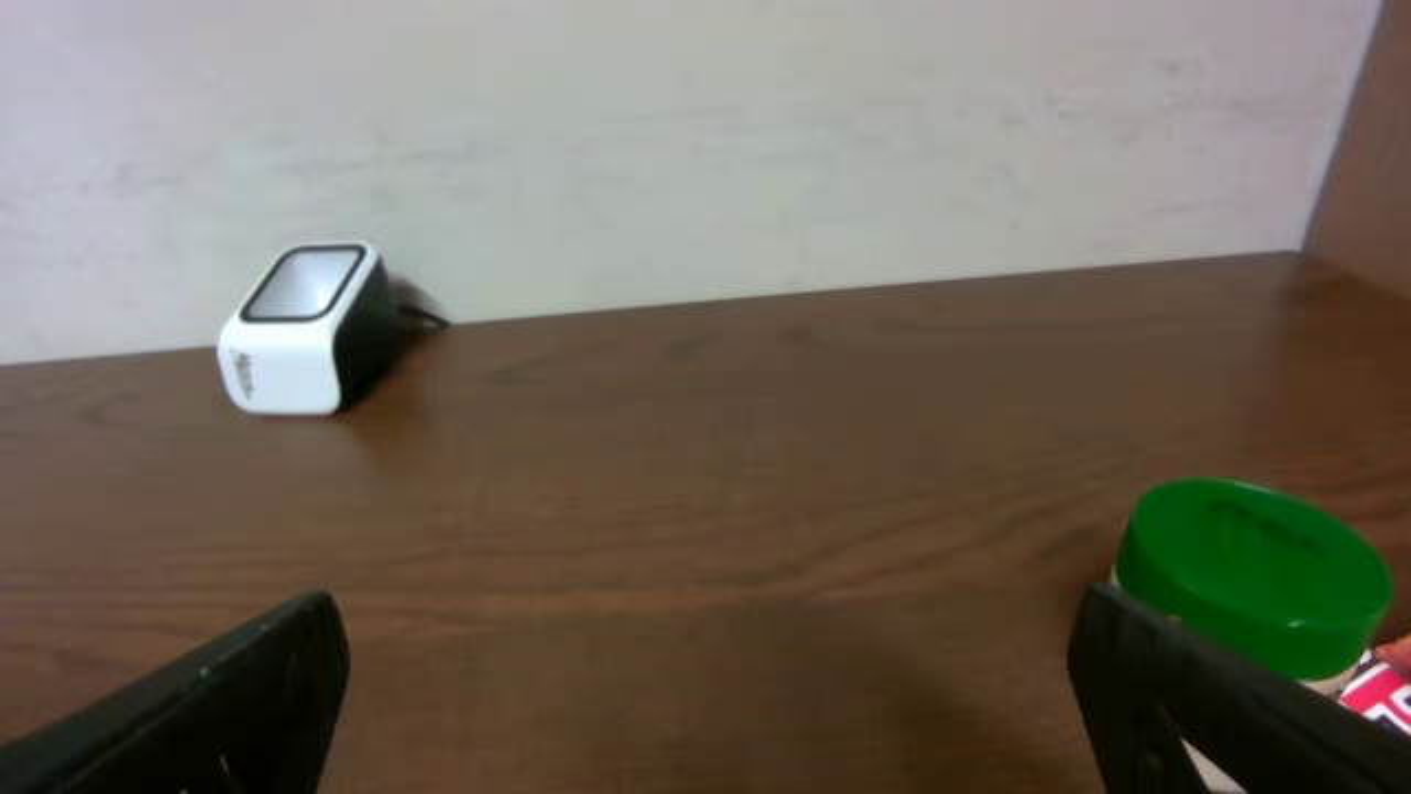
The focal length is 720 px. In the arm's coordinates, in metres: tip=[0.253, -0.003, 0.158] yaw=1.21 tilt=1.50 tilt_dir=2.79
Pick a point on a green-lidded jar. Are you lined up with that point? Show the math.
Green-lidded jar: at (1242, 561)
Where the gripper would land, going straight down: below the image
Offset right in the image ~ 0.147 m
Offset up in the image ~ 0.087 m
Image right, in the arm's axes = (cos(yaw), sin(yaw)) = (cos(1.21), sin(1.21)) = (0.353, 0.936)
Image up, in the arm's axes = (-sin(yaw), cos(yaw)) = (-0.936, 0.353)
Move = offset right * image right + offset up * image up = 0.147 * (0.353, 0.936) + 0.087 * (-0.936, 0.353) = (-0.030, 0.168) m
New position = tip + move = (0.253, -0.003) + (-0.030, 0.168) = (0.223, 0.165) m
Distance to move = sqrt((-0.030)**2 + 0.168**2) = 0.171 m
Lined up (within 0.02 m)? 0.171 >= 0.02, so no
